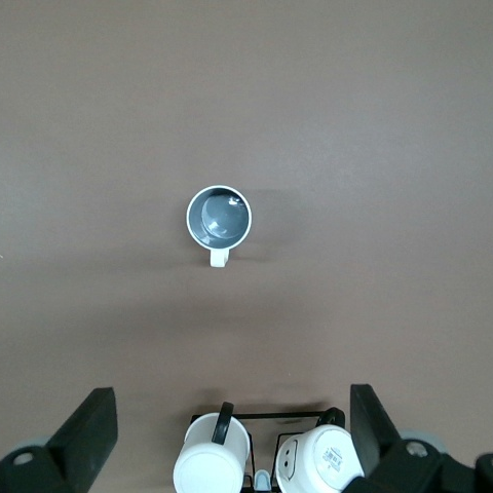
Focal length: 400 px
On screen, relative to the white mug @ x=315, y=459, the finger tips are higher.
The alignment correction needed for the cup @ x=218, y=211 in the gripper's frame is 0.048 metres left and 0.065 metres up.
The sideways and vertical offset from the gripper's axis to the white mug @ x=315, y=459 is 0.080 metres right and 0.227 metres down.
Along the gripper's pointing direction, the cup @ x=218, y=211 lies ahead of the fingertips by 0.438 metres.
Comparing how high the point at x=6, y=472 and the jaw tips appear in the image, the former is lower.
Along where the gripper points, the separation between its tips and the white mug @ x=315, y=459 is 0.282 metres.
